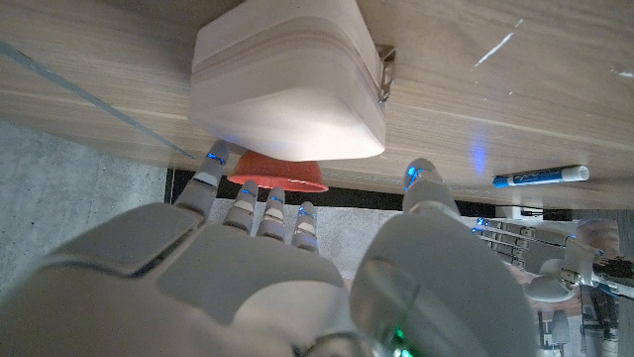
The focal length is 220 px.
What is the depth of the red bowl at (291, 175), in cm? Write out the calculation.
Real size ≈ 12.1 cm
Edge pixels: (235, 165), (321, 179)
Size in pixels = sqrt((321 - 235)^2 + (179 - 165)^2) = 87 px
Depth = focal length * real size / size in pixels = 220 * 12.1 / 87 = 30.6 cm
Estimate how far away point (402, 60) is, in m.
0.135
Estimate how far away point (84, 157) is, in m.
0.490
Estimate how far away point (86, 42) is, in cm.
14.5
